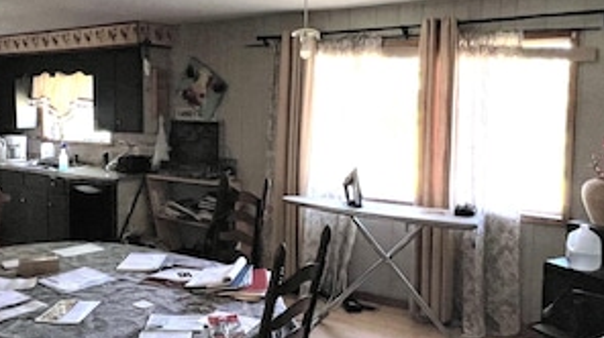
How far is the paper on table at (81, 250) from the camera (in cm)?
291.0
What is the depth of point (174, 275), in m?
2.469
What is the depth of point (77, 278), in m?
2.400
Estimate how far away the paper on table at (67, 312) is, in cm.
202.9
